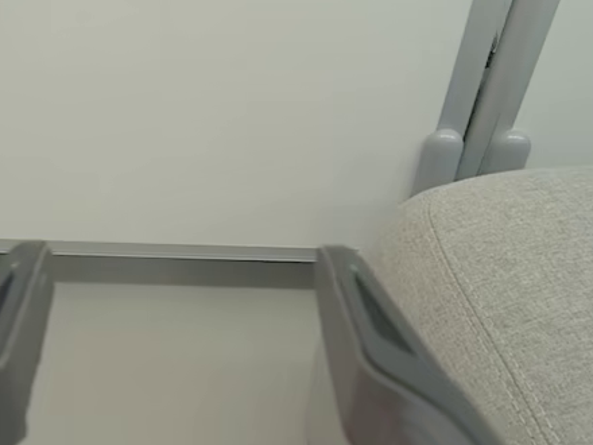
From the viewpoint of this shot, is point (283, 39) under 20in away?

No.

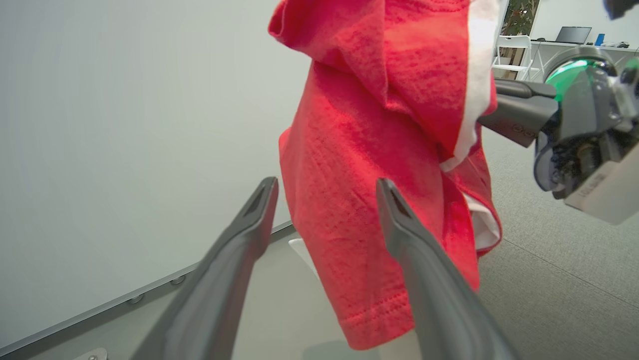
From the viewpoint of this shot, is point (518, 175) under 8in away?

No.

